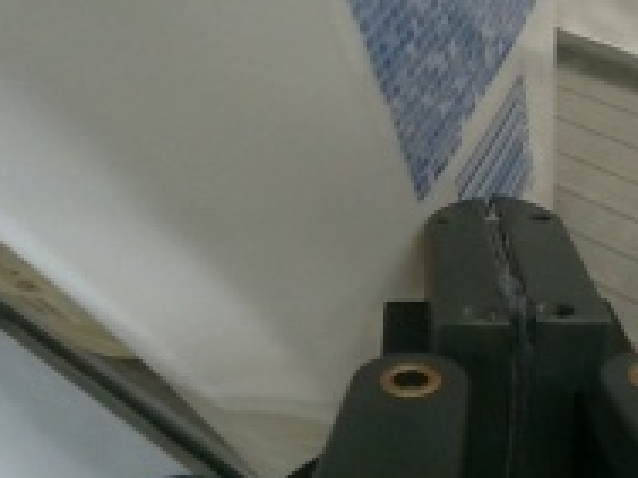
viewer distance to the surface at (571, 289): 0.082 m
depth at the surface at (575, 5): 0.199 m
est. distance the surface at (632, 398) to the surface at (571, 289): 0.019 m
